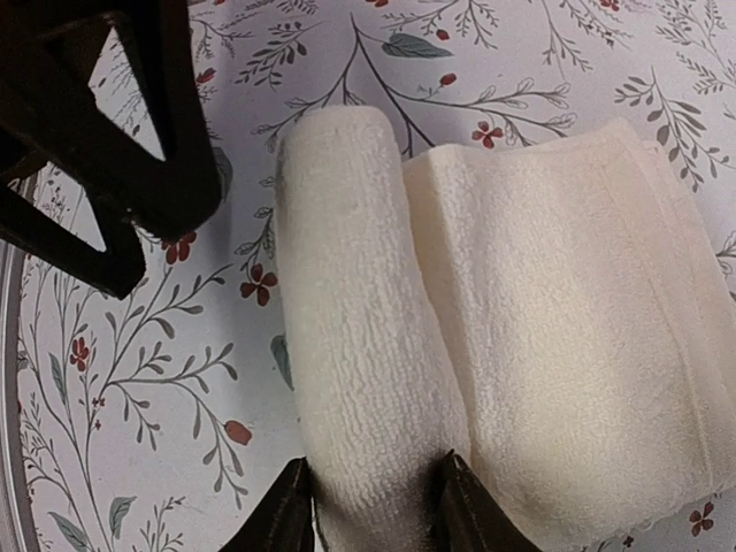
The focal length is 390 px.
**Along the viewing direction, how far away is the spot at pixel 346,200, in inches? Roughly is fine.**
4 inches

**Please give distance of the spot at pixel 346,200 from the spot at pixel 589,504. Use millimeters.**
115 millimeters

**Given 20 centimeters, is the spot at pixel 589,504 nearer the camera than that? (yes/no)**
yes

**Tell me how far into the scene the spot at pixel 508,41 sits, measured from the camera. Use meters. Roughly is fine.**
0.15 meters

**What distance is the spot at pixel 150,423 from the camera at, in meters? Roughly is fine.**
0.13 meters

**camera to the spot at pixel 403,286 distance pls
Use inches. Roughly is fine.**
4 inches

